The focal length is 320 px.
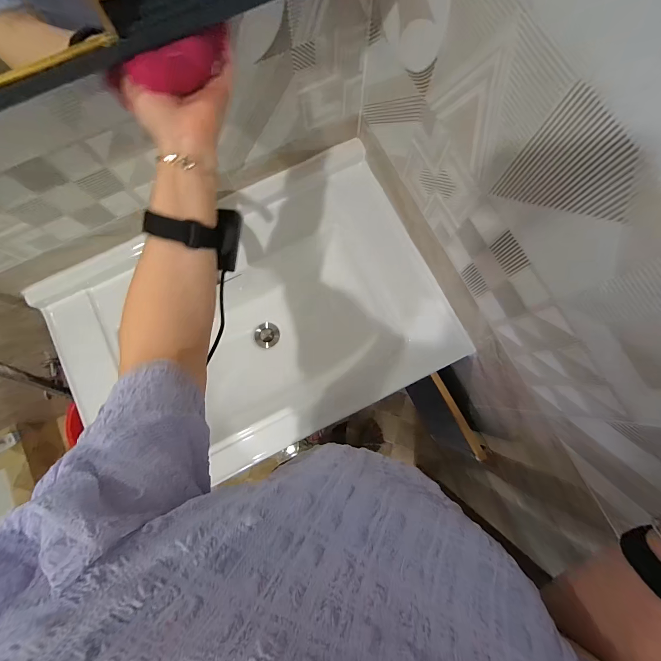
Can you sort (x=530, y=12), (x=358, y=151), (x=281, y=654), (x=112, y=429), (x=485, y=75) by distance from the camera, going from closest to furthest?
(x=281, y=654), (x=112, y=429), (x=530, y=12), (x=485, y=75), (x=358, y=151)

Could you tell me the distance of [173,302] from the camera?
31.2cm

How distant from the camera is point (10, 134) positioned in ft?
1.177

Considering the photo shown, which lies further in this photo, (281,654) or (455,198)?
(455,198)

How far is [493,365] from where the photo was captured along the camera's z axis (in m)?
0.560

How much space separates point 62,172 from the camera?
1.398ft

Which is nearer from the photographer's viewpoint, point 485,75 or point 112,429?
point 112,429

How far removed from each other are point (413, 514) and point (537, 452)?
1.428ft

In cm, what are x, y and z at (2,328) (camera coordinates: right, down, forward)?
(-77.8, -0.6, 75.6)

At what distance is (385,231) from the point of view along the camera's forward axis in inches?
25.21

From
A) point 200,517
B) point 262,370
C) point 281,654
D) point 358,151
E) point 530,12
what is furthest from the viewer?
point 262,370

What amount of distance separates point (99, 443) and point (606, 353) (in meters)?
0.457

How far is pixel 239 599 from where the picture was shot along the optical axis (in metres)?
0.164

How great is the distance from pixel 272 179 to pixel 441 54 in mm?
364

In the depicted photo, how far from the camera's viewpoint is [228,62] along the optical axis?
1.039 ft

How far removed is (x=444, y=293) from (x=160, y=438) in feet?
1.710

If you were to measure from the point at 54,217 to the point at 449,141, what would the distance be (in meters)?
0.584

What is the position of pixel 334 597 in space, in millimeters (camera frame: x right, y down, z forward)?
(2, 151, 180)

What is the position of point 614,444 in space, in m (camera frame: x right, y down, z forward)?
(0.337, 0.135, 0.378)

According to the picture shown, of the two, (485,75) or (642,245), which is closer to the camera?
(642,245)

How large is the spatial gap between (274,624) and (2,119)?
532 mm

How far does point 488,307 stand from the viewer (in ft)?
1.610

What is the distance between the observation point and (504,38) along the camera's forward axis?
0.910ft
